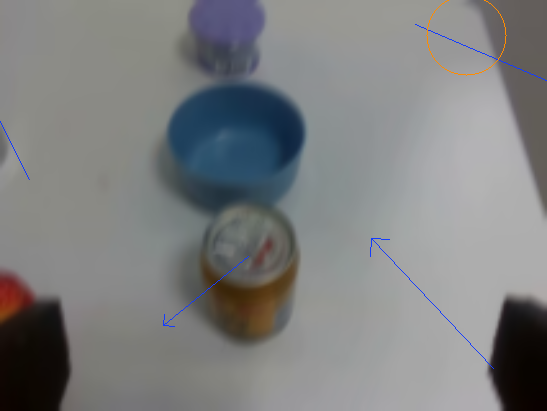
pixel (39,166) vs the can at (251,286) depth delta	16.3 centimeters
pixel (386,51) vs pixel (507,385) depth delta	47.6 centimeters
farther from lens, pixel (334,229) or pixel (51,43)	pixel (51,43)
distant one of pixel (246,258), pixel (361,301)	pixel (361,301)
